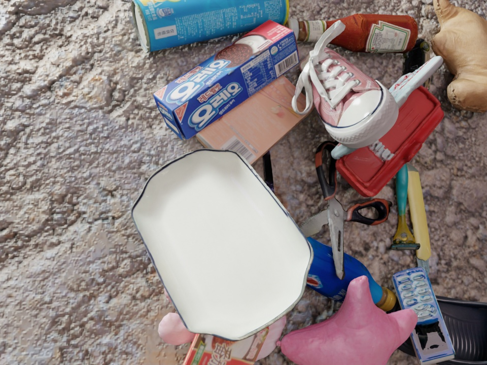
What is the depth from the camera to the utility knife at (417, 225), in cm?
70.4
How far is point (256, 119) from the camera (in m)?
0.645
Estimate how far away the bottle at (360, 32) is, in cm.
72.2
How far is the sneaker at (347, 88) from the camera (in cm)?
60.4
